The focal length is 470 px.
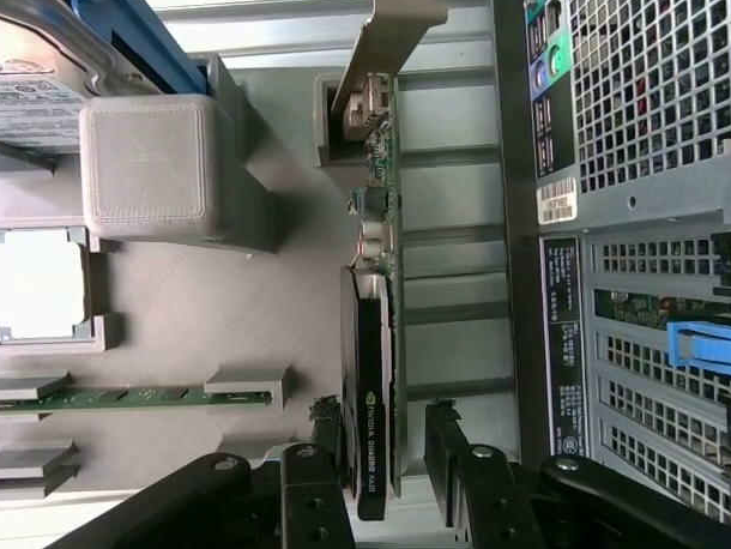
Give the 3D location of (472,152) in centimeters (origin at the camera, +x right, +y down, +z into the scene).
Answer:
(5.4, -6.2, 24.1)

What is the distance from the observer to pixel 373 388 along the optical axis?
0.515 feet

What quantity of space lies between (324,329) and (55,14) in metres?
0.164

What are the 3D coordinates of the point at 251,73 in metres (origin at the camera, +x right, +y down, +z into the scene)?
(-0.057, -0.099, 0.232)

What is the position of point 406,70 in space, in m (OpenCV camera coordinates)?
(0.021, -0.103, 0.239)

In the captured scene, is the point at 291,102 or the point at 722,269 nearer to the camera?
the point at 722,269

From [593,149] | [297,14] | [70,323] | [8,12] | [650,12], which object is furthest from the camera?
[297,14]

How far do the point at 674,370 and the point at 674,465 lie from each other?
35mm

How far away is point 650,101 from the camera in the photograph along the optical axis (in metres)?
0.141

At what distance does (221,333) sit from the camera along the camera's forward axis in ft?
0.768

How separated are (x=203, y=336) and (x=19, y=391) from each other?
0.268ft

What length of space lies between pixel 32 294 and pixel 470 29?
248 mm

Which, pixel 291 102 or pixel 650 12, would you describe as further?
pixel 291 102

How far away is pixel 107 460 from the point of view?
23.3 cm

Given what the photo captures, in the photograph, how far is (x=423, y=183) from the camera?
0.790 feet

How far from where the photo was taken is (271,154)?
233 mm

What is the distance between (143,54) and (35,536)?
9.94 inches

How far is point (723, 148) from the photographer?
0.115m

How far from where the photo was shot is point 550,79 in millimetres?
204

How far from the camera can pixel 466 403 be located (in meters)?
0.245

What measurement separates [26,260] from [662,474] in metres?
0.284

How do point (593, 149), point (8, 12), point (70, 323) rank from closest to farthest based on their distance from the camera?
point (8, 12), point (593, 149), point (70, 323)

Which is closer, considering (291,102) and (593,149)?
(593,149)
